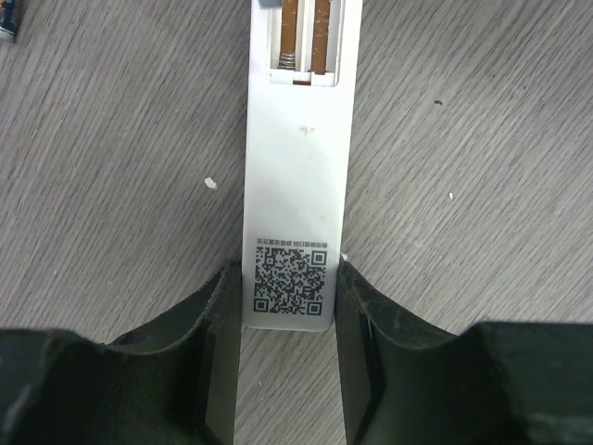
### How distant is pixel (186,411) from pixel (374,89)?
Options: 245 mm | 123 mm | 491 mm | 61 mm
123 mm

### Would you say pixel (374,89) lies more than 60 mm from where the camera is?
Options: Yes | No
Yes

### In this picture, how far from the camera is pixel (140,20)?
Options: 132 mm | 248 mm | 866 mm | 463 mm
132 mm

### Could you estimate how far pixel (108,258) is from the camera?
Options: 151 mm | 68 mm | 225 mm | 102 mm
151 mm

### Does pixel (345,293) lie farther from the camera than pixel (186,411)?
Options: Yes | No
Yes

